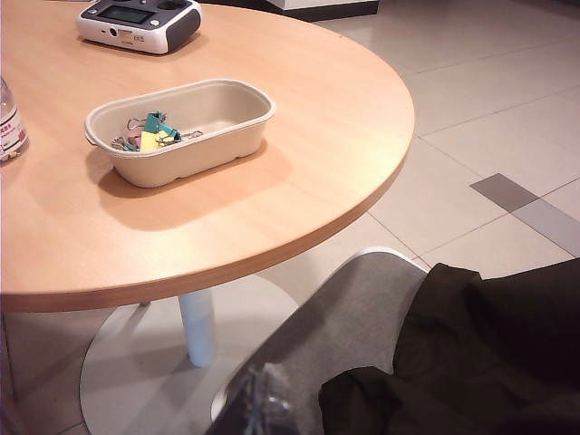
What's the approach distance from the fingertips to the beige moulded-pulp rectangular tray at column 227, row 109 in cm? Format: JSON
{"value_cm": 43.2}
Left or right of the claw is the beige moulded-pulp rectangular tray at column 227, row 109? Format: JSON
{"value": "left"}
